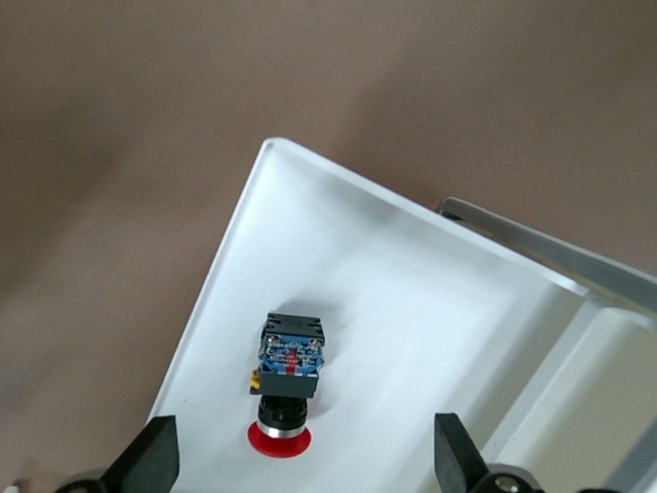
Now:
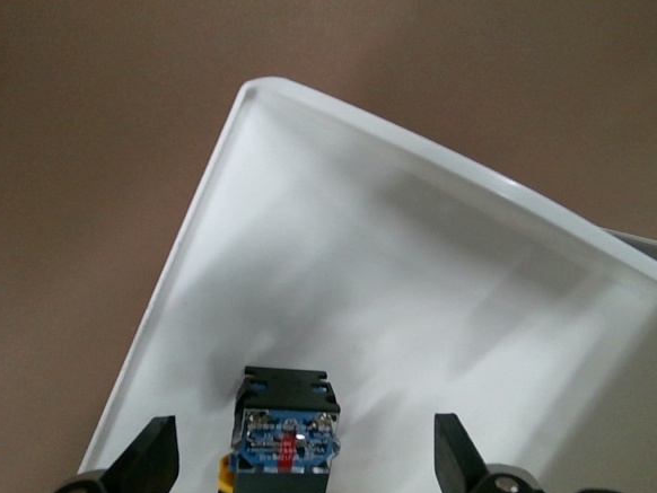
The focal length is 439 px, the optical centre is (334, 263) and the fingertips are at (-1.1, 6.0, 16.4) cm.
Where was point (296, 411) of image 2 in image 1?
[297, 337]
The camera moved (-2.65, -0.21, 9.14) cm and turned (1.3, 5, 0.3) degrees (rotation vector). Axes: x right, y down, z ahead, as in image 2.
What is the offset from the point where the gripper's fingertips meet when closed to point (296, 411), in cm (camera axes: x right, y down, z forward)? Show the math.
Match in image 1: (297, 337)
Lens distortion: small
Corrected for the turn = (297, 337) rotated by (-1.3, -5, -0.3) degrees = (258, 348)
Disparity in y = 348 - 411 = -63 px
Pixels from centre = 348 - 263 = 85 px
Depth = (focal length * move down - pixels from centre * move ahead) / disparity = (439 * (-0.21) - 85 * 9.14) / (-63) = (-92.19 - 776.9) / (-63) = -869.09 / (-63) = 13.8 cm
Right of the camera = (x - centre x) * depth / focal length = (296 - 334) * 13.8 / 439 = -1.2 cm
Down from the camera = (y - centre y) * depth / focal length = (411 - 263) * 13.8 / 439 = 4.7 cm
From the fingertips = (right, down, depth) - fingertips = (-1.2, 4.7, 13.8) - (-1.1, 6.0, 16.4) = (-0.1, -1.3, -2.6) cm
Between the fingers? maybe
